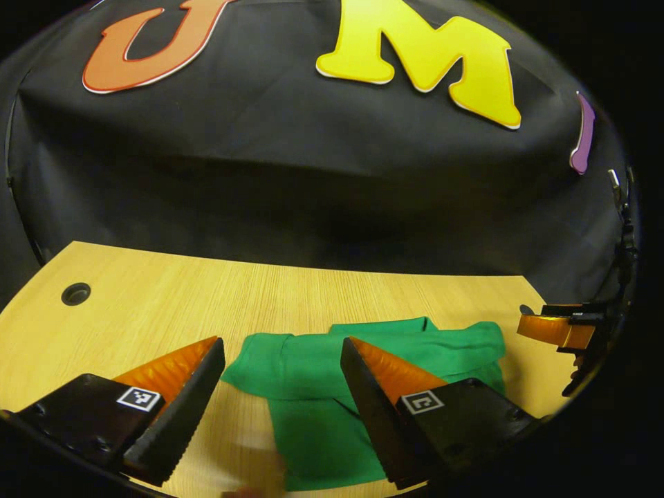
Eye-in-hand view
Report the point-to-point distance between the surface at (333, 205) and the surface at (104, 225). [millimetres]
387
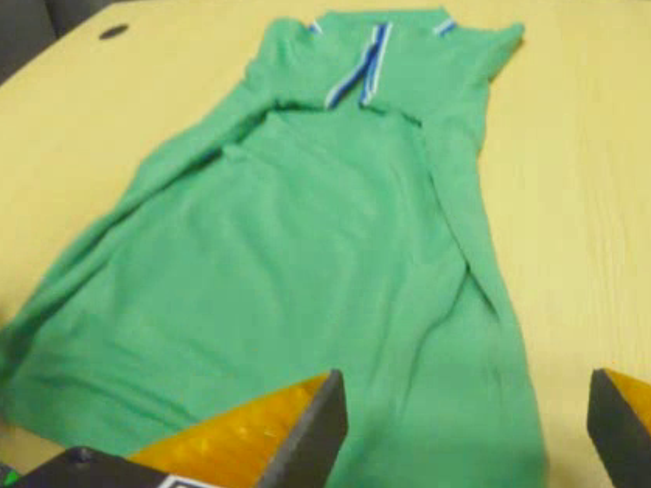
Report the point-to-point distance between the surface at (359, 260) and the surface at (496, 83). [millimetres]
249
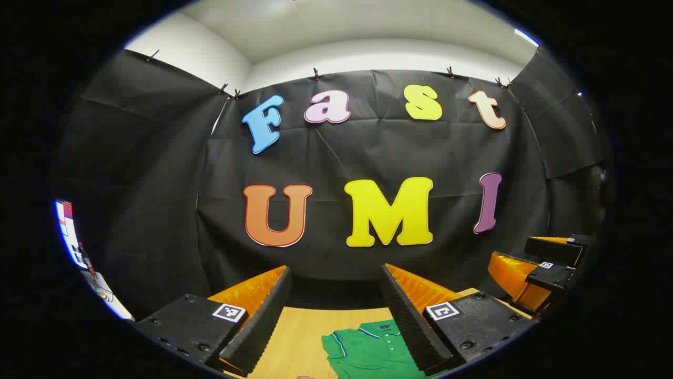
Report the point-to-point distance between the surface at (432, 234) and the surface at (389, 236). [millimetres]
177
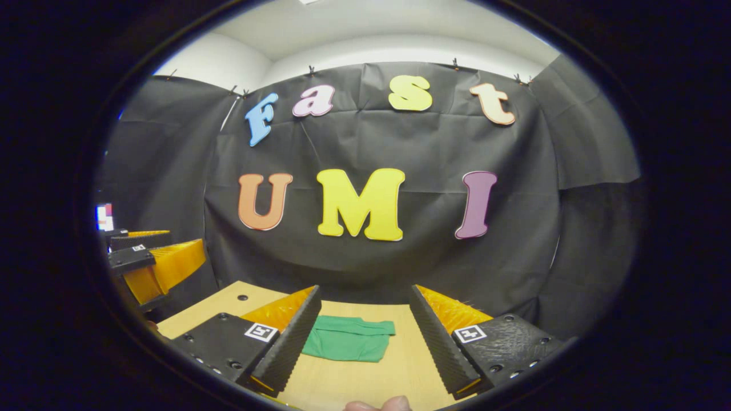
Report the point-to-point distance between the surface at (232, 156) and the surface at (355, 257). [millimetres]
927
